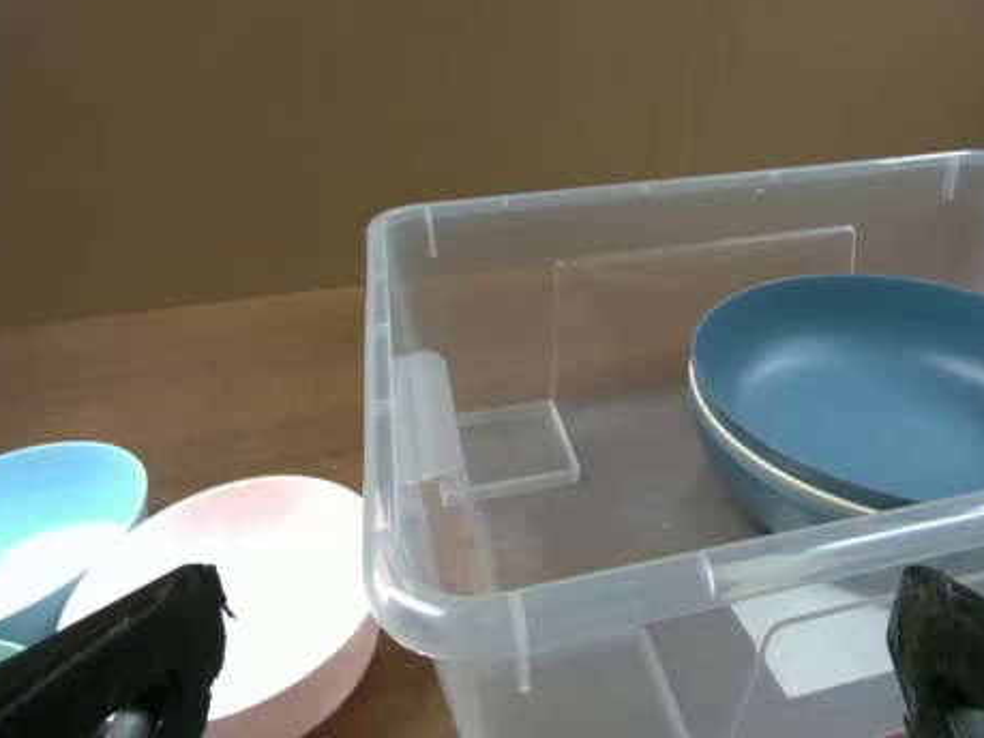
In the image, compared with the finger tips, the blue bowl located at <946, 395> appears higher.
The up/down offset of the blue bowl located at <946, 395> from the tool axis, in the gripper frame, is 11.6 cm down.
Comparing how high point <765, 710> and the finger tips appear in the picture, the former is lower.
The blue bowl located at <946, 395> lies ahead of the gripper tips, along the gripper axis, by 26.1 cm.
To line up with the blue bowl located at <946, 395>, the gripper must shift right.
